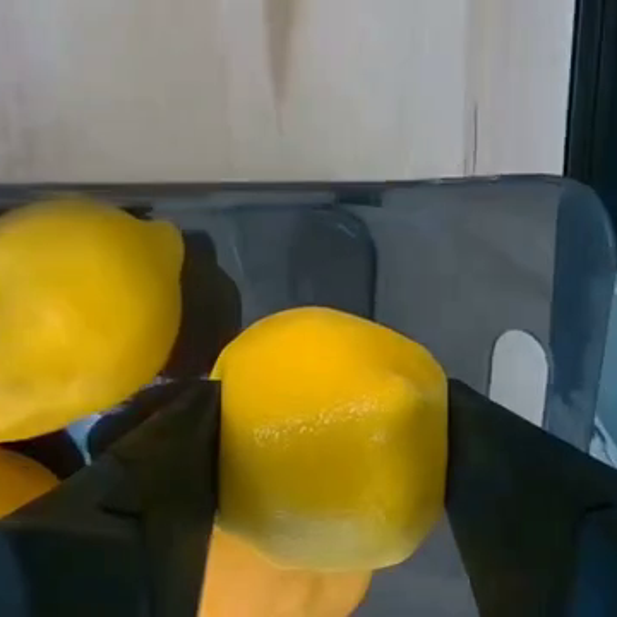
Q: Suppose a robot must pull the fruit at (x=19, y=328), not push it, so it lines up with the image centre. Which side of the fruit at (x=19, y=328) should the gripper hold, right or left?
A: Right.
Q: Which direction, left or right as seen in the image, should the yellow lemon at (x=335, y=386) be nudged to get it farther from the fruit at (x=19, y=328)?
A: Right.
